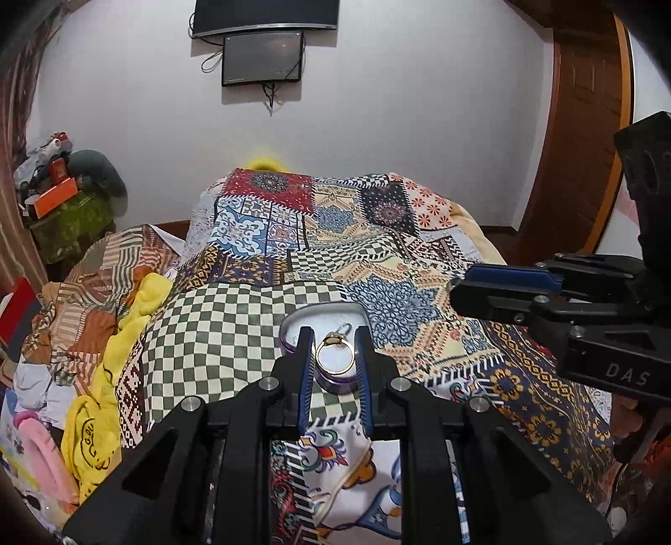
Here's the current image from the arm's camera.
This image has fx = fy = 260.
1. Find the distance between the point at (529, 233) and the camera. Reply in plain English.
The depth of the point at (529, 233) is 168.2 cm.
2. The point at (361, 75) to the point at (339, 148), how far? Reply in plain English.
From the point at (361, 75) to the point at (339, 148) it is 45.2 cm.
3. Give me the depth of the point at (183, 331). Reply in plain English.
Looking through the camera, the point at (183, 331) is about 24.9 cm away.
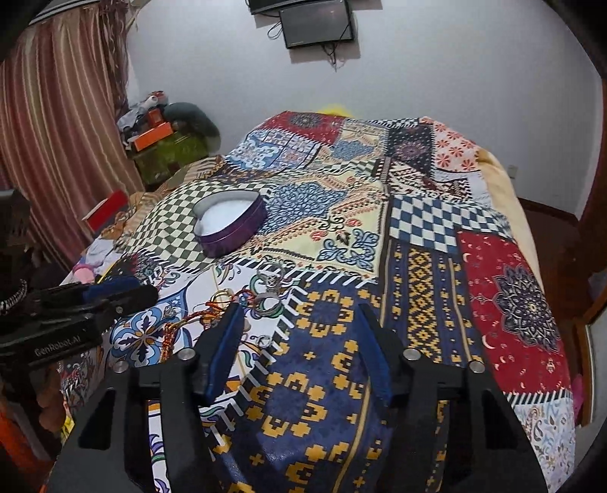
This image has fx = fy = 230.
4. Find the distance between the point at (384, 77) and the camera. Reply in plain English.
The depth of the point at (384, 77) is 98.1 cm.
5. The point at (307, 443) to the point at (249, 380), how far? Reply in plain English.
From the point at (307, 443) to the point at (249, 380) it is 5.2 cm.
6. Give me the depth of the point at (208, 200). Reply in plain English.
Looking through the camera, the point at (208, 200) is about 31.4 cm away.
